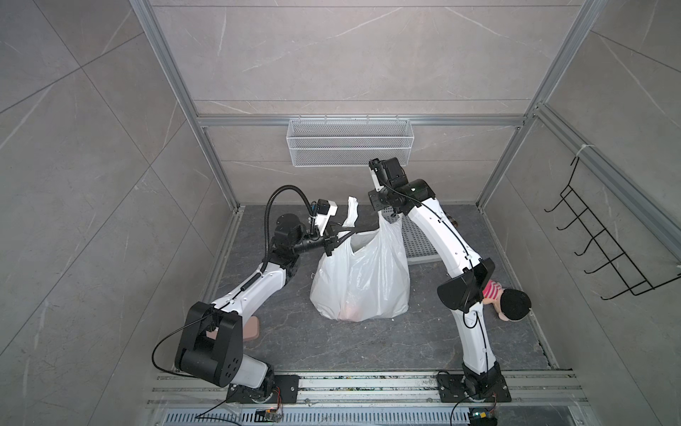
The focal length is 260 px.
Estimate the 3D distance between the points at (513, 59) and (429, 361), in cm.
97.6
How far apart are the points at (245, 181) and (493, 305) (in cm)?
110.6
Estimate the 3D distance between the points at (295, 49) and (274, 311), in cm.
84.3
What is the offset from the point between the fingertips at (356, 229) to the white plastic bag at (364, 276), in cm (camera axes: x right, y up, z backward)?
2.9, -14.8, -8.0
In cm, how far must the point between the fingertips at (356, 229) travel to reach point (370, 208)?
9.3
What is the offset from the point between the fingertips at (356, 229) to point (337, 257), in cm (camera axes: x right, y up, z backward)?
-5.4, -8.1, -2.2
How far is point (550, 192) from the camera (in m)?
0.880
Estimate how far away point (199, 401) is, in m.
0.735
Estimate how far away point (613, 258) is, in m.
0.651
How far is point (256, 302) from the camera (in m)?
0.524
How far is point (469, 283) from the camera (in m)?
0.525
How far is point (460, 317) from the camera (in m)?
0.609
